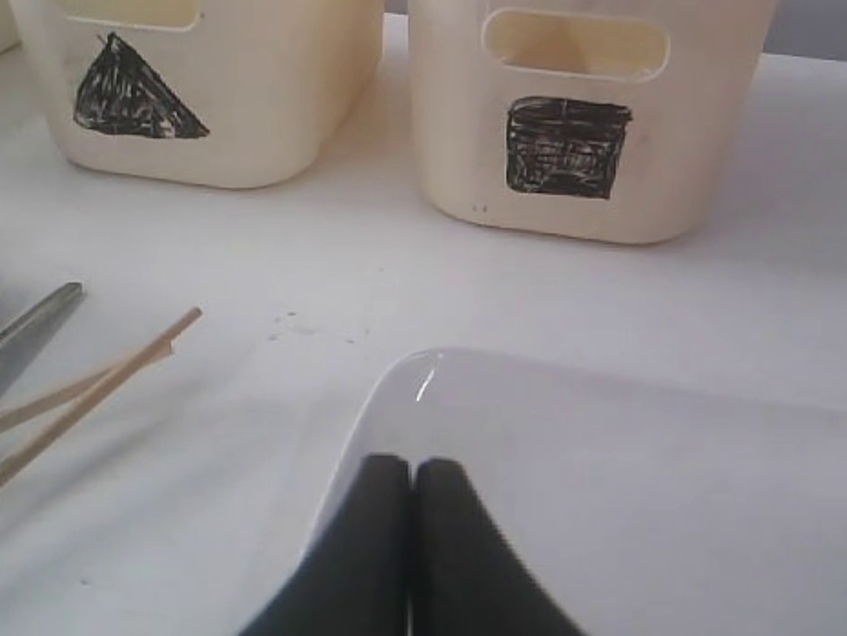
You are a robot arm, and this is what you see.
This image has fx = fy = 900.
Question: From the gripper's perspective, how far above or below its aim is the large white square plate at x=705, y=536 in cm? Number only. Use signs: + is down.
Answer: 12.6

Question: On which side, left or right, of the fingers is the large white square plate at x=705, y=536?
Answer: right

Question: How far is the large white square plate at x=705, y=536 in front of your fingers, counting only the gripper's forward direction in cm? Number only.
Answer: 16.5

